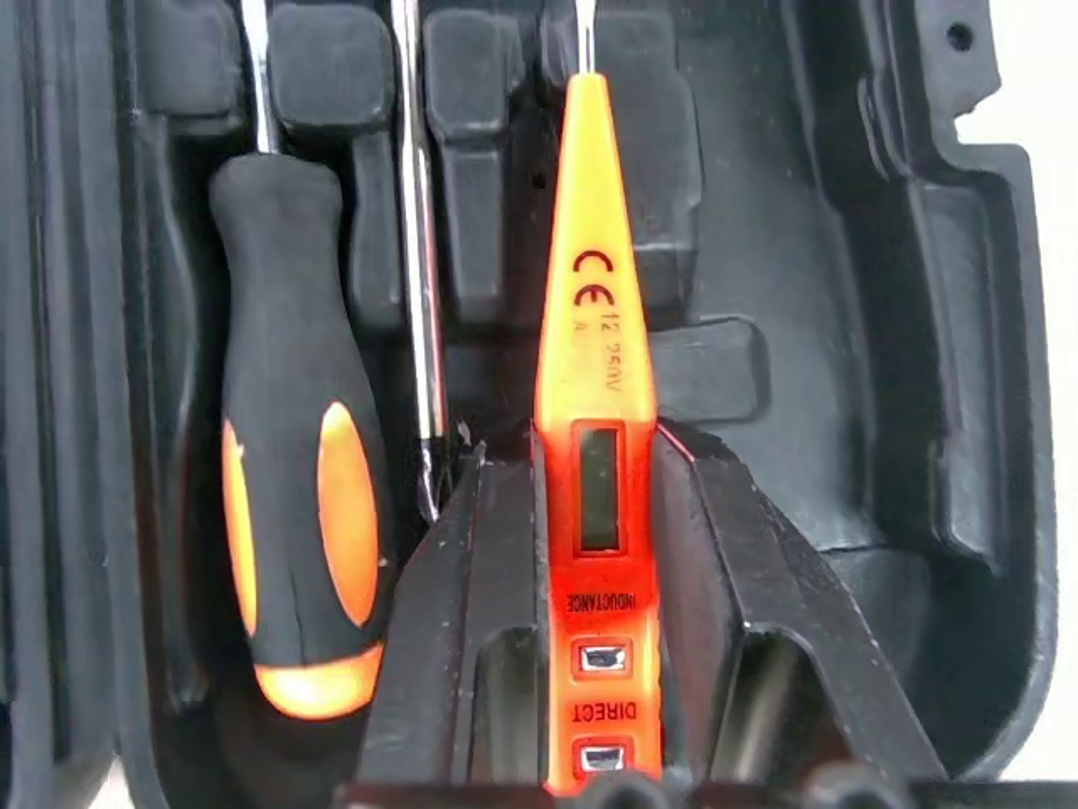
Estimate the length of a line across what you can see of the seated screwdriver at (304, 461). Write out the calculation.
Physical size ≈ 8.8 cm
Edges: (276, 126), (326, 719)
Apparent size = √((326 - 276)² + (719 - 126)²) = 595 px
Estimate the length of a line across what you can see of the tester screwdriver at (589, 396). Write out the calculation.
Physical size ≈ 1.6 cm
Edges: (535, 397), (653, 395)
Apparent size = √((653 - 535)² + (397 - 395)²) = 118 px
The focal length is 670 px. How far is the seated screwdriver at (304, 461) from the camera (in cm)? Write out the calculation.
Distance from the camera = focal length × physical size / apparent size = 670 × 8.8 / 595 = 9.9 cm
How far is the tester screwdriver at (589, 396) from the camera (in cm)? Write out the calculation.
Distance from the camera = focal length × physical size / apparent size = 670 × 1.6 / 118 = 9.1 cm
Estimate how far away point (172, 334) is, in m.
0.09
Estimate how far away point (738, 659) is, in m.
0.06
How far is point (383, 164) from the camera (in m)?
0.10
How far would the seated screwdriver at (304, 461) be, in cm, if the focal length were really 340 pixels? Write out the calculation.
Distance from the camera = focal length × physical size / apparent size = 340 × 8.8 / 595 = 5.0 cm
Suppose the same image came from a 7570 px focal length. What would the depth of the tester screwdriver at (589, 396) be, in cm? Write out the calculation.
Distance from the camera = focal length × physical size / apparent size = 7570 × 1.6 / 118 = 102.6 cm
